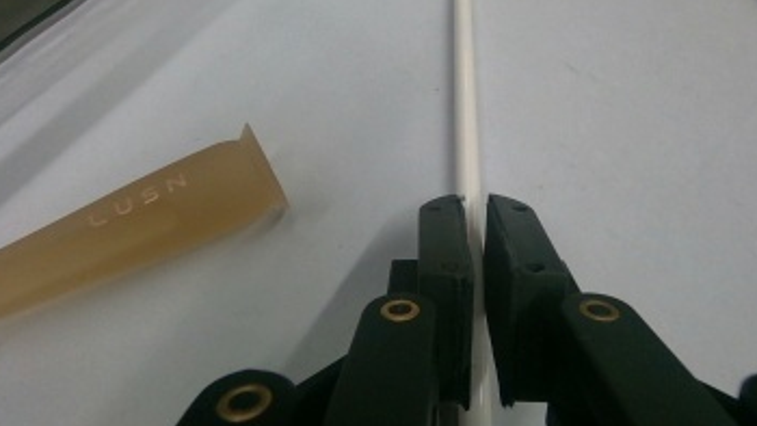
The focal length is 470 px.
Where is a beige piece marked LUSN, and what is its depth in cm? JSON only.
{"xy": [124, 230], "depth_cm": 9.2}
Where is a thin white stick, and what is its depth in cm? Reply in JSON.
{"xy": [466, 109], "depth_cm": 12.9}
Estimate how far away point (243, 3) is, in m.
0.137
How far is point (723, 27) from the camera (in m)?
0.154
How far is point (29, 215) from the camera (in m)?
0.105
